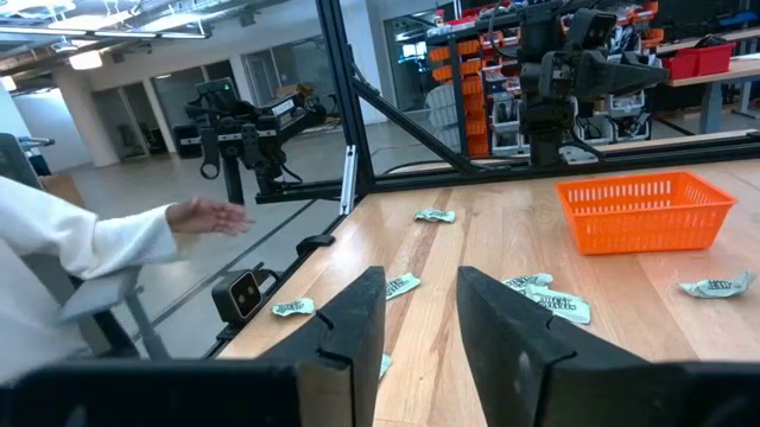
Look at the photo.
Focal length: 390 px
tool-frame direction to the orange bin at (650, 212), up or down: down
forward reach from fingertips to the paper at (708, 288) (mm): 196
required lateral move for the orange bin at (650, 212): right
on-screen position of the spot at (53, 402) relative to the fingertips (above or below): below
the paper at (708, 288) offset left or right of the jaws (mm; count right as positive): +275
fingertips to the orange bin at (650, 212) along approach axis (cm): 27.0
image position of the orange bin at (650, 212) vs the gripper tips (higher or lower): higher
